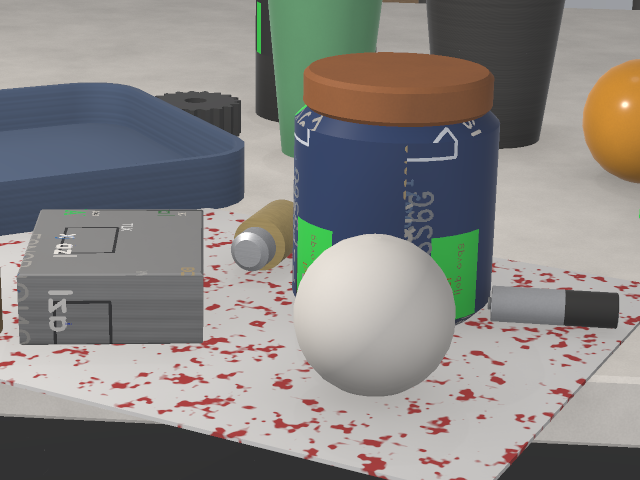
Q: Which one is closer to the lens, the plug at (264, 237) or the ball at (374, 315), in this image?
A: The ball
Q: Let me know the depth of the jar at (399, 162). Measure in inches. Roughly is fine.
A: 22 inches
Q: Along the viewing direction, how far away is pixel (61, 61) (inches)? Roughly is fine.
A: 44 inches
